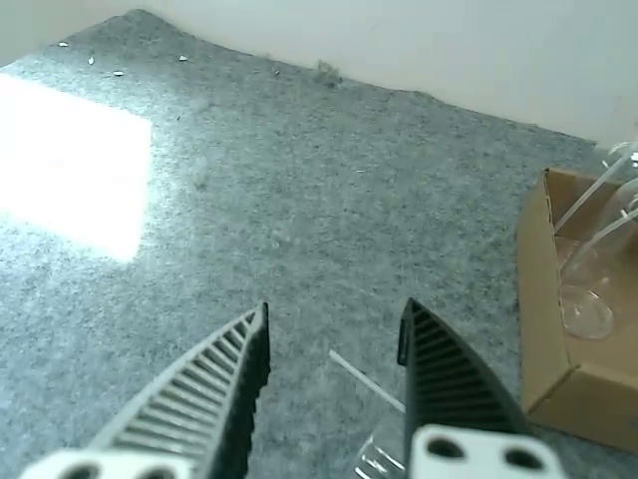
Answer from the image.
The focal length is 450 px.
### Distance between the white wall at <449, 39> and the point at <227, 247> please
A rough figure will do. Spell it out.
Two hundred thirty-nine millimetres.

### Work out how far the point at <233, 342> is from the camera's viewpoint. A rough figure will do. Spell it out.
One hundred nine millimetres.

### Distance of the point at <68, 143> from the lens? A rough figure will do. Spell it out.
Three hundred eleven millimetres.

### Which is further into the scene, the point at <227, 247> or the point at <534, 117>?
The point at <534, 117>.

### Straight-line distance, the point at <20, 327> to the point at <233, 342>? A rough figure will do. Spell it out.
One hundred sixty-seven millimetres.

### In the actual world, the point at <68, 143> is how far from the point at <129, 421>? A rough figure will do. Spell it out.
Two hundred eighty-four millimetres.

